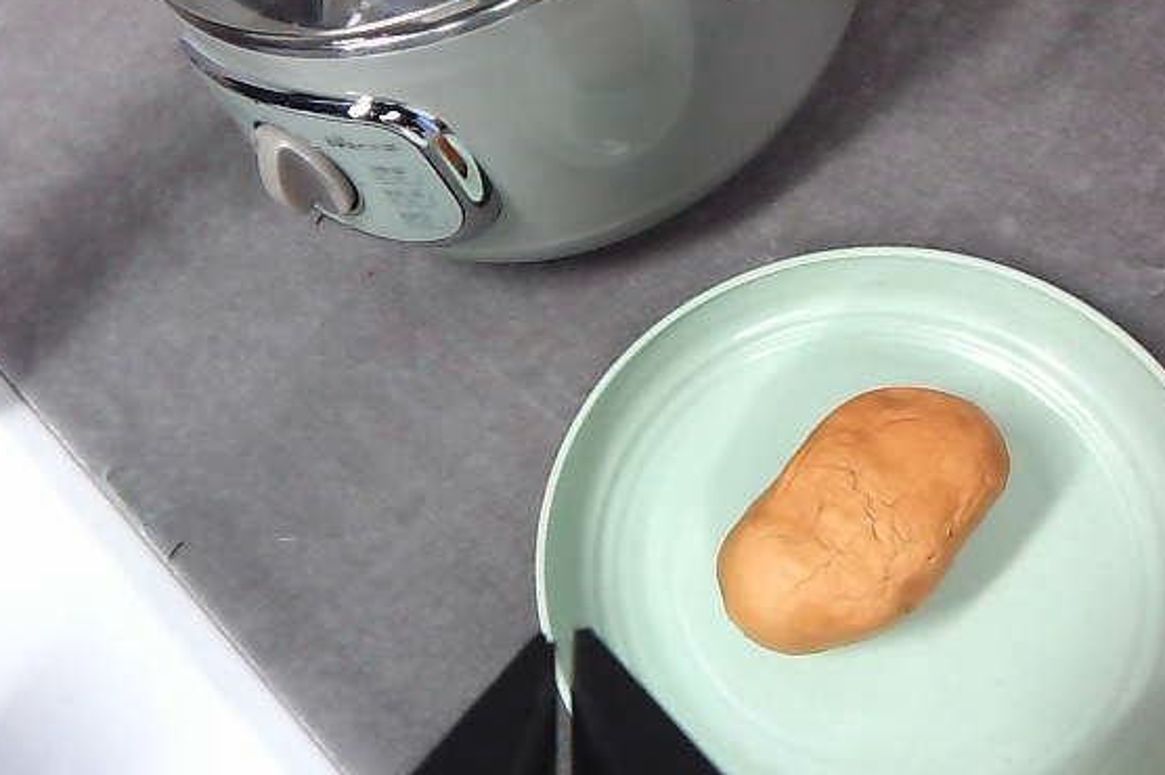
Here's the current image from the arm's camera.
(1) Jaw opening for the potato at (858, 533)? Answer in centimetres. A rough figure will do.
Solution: 5 centimetres.
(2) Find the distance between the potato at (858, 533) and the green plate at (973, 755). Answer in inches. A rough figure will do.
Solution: 3 inches.
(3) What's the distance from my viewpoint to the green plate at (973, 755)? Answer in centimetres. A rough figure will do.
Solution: 27 centimetres.
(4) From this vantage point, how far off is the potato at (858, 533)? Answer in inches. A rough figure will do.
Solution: 10 inches.
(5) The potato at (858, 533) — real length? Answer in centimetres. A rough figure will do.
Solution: 9 centimetres.
